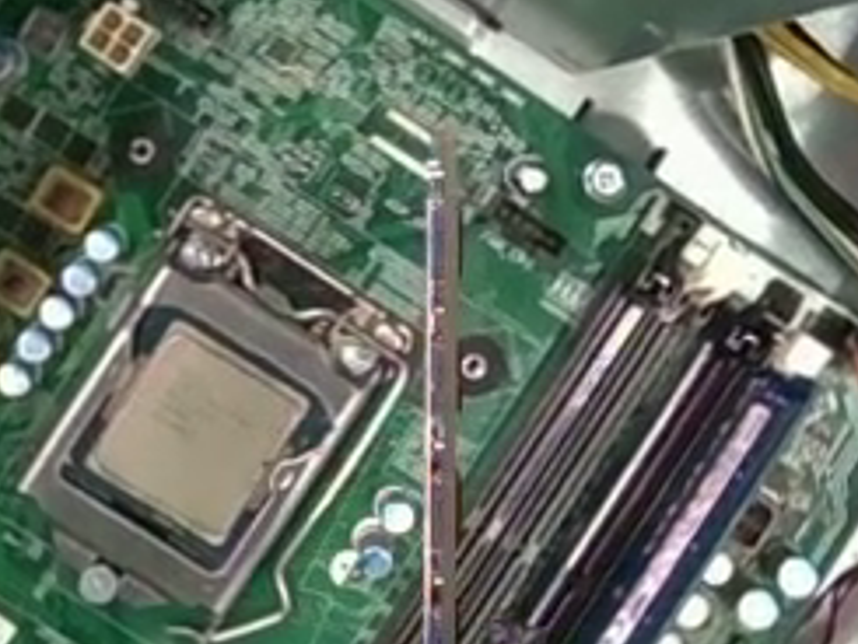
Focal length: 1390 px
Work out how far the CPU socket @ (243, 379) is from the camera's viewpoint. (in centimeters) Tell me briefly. Measured from the camera, the CPU socket @ (243, 379) is 25.8 centimeters away.
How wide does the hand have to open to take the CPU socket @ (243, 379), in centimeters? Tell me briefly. The CPU socket @ (243, 379) is roughly 4.7 centimeters across.
